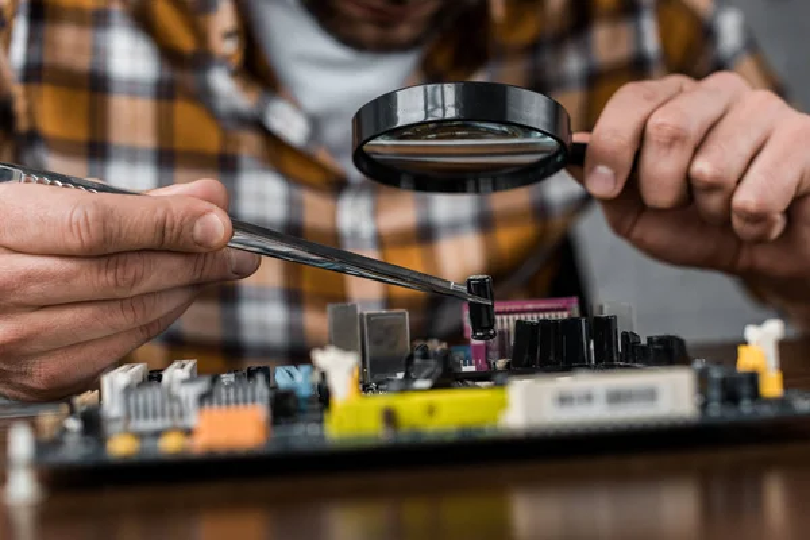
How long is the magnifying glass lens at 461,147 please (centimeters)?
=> 7
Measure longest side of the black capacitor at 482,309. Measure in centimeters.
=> 2
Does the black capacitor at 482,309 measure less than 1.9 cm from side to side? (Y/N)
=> Y.
